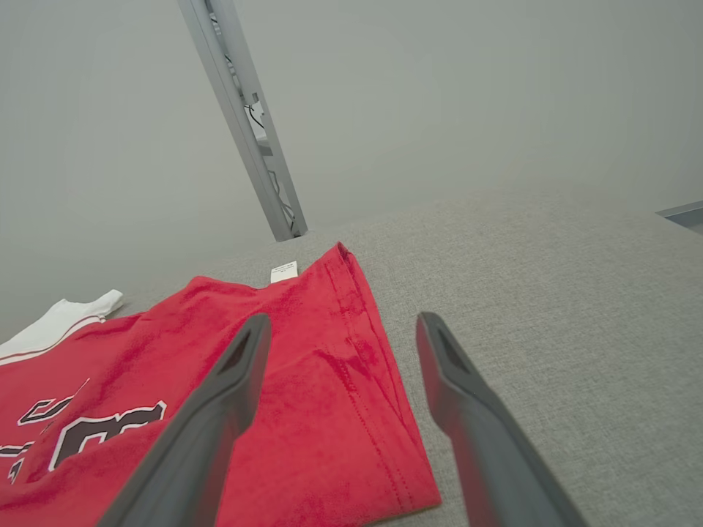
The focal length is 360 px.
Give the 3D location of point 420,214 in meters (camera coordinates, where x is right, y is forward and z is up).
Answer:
(0.077, 0.406, 0.055)

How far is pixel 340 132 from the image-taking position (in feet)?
2.006

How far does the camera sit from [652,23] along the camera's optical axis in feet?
1.865

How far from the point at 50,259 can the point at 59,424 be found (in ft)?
1.875

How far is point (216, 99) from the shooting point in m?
0.556

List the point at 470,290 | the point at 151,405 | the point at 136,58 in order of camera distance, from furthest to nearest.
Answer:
1. the point at 136,58
2. the point at 470,290
3. the point at 151,405

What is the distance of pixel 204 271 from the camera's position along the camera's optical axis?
0.389 meters

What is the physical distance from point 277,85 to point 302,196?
0.192 m

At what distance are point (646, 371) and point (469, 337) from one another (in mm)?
91

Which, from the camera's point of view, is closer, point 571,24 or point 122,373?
point 122,373

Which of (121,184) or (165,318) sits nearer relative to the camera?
(165,318)

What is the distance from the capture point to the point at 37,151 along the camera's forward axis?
543 mm

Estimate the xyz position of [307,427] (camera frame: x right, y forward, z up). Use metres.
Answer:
(-0.023, 0.187, -0.086)

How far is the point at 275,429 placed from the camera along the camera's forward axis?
19.0 centimetres

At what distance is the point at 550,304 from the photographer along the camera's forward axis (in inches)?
9.47

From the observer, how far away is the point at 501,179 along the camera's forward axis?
2.263ft

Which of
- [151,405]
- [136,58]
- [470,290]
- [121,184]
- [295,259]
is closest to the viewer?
[151,405]

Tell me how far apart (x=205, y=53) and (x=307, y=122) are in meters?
0.183

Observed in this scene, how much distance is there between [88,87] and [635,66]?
0.886 m

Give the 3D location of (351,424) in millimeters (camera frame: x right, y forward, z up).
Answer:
(0, 184, -82)

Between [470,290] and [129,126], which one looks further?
[129,126]

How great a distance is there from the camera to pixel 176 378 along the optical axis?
23.8 centimetres
